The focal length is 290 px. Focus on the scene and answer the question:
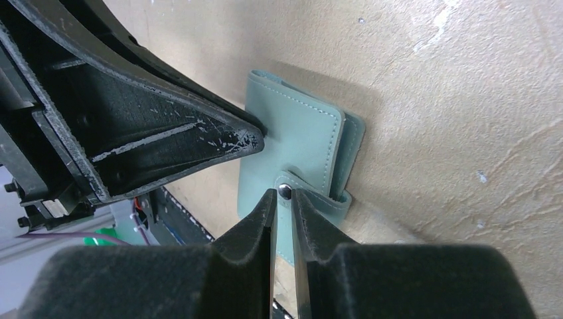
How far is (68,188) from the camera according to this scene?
125mm

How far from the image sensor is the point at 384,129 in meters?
0.130

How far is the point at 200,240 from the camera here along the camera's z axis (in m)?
0.346

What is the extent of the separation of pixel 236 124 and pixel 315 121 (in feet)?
0.128

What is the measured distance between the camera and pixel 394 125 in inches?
4.96

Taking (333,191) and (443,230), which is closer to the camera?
(443,230)

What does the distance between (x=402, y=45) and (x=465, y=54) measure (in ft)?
0.078

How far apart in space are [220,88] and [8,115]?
0.130 meters

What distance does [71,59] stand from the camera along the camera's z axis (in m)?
0.112

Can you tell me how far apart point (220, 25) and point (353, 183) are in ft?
0.458

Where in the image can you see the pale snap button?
(285, 193)

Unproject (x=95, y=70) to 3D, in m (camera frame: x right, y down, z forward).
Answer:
(-0.080, -0.039, 0.119)

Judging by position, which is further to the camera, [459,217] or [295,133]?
[295,133]

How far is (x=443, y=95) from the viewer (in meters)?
0.108

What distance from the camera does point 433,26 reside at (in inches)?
4.09

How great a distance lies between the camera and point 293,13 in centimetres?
14.8

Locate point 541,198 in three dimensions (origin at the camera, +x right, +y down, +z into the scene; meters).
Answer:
(0.085, 0.011, 0.095)

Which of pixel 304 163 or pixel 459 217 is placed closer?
pixel 459 217
